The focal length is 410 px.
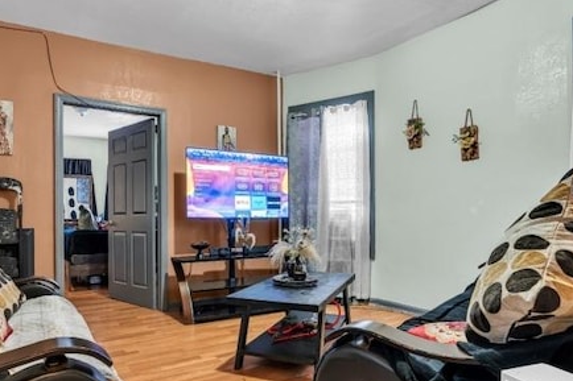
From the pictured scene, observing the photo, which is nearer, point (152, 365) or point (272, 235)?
point (152, 365)

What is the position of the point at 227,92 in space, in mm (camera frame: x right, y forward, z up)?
(-695, 4711, 1118)

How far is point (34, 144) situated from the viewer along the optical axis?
11.5 feet

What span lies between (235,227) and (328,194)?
3.63 ft

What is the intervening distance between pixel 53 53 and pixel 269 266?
315 centimetres

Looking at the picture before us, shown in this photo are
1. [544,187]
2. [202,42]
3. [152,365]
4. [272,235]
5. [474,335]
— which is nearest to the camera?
[474,335]

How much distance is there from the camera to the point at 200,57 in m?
4.41

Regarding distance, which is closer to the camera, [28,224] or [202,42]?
[28,224]

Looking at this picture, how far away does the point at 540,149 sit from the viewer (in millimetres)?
3189

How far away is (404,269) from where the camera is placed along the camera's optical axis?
163 inches

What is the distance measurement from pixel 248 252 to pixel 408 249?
1.60 m

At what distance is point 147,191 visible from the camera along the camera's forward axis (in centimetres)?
415

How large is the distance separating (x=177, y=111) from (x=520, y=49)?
310 cm

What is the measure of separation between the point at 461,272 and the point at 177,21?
330 centimetres

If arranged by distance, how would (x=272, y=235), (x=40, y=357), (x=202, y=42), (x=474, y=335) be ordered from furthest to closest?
(x=272, y=235), (x=202, y=42), (x=474, y=335), (x=40, y=357)

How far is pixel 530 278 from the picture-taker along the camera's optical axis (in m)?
1.08

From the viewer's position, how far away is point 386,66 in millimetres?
4381

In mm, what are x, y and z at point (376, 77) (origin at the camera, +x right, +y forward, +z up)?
(923, 4467, 1179)

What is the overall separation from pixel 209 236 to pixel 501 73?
121 inches

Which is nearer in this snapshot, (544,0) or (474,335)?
(474,335)

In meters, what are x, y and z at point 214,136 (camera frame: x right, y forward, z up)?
(-0.83, 4.57, 0.61)

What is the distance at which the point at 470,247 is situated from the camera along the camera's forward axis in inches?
143

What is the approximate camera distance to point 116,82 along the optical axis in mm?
3965
